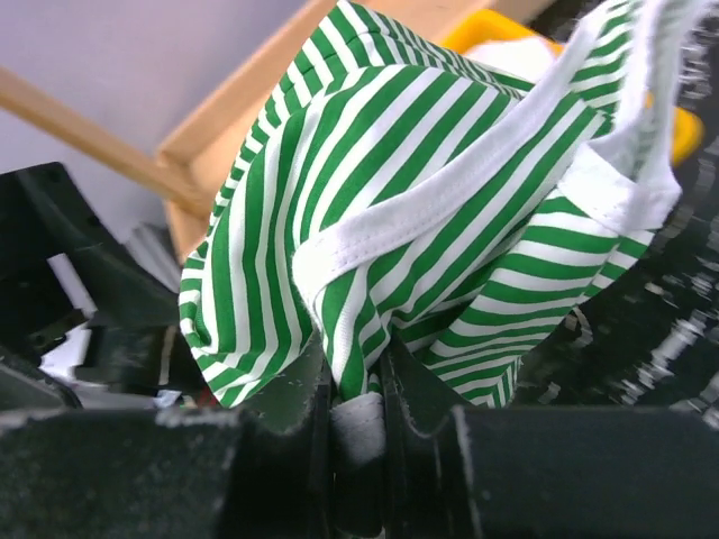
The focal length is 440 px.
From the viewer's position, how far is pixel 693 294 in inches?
12.72

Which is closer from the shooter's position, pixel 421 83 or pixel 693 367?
pixel 421 83

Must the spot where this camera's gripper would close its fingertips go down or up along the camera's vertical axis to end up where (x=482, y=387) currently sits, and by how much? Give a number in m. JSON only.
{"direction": "down", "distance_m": 0.021}

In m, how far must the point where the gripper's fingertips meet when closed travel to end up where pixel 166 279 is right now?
0.552

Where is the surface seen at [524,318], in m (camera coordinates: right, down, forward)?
(0.047, 0.013, 0.130)

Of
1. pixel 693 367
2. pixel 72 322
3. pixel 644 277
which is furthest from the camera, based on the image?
pixel 644 277

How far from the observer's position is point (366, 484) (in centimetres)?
9.2

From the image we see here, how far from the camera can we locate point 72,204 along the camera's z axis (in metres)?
0.246

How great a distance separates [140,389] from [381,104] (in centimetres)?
38.8

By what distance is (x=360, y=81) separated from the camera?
0.124 m

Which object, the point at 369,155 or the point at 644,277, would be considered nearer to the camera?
the point at 369,155

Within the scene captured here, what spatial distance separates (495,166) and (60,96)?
0.633m

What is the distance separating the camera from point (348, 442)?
94mm

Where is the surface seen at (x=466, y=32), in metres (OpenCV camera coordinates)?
(0.103, -0.242, 0.436)

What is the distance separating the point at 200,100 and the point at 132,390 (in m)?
0.457

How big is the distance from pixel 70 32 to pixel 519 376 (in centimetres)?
63.5

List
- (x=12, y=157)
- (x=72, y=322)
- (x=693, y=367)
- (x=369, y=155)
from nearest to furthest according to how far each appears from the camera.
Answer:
(x=369, y=155), (x=72, y=322), (x=693, y=367), (x=12, y=157)

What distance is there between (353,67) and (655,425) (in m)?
0.127

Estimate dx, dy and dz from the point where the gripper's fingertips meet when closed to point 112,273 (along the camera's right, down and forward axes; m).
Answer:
(-0.138, -0.020, 0.093)

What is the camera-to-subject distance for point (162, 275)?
2.075 feet

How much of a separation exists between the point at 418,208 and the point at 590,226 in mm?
46

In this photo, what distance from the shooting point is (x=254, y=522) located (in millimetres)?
44

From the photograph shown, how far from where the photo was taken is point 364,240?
0.108 metres

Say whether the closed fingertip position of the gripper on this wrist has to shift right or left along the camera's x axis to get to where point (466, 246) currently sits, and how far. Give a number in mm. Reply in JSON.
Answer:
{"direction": "right", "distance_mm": 30}

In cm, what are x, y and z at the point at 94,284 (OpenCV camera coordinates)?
(-15.6, 0.6, 25.3)

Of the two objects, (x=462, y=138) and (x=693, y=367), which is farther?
(x=693, y=367)

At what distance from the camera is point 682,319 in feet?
1.054
